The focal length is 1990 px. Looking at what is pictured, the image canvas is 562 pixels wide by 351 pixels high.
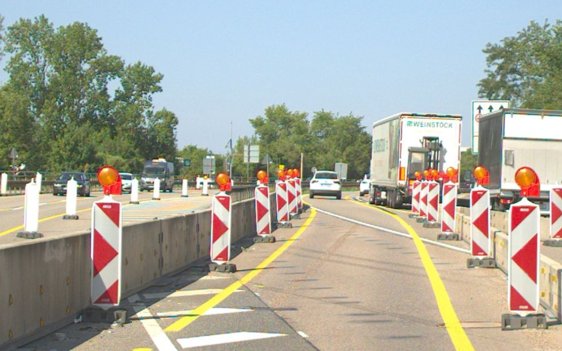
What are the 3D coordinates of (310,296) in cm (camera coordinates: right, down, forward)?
(37, 154, 2551)

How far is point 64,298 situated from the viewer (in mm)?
17945

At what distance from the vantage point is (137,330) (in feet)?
63.3

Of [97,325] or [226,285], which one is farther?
[226,285]

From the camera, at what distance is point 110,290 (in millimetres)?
19998

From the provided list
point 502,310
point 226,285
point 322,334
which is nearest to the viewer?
point 322,334

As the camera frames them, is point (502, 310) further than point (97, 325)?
Yes

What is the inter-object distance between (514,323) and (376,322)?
1435 mm

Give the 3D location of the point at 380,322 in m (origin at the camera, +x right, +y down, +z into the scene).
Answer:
(1.05, 1.52, 20.80)

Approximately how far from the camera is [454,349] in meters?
17.5

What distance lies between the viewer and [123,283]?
20.0 metres

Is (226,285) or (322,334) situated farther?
(226,285)

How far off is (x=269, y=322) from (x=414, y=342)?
2.61 metres

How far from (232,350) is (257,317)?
406cm

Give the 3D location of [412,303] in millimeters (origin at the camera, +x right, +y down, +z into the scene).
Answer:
(1565, 1512, 23578)

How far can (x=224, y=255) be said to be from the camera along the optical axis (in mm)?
33598

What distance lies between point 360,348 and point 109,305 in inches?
121

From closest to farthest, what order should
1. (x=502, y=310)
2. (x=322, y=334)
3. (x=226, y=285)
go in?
(x=322, y=334) < (x=502, y=310) < (x=226, y=285)

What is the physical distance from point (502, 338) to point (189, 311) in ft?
15.2

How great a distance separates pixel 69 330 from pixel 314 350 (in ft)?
7.77

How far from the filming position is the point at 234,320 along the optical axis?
20832 mm

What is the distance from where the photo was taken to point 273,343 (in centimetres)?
1803

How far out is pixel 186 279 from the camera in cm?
2824
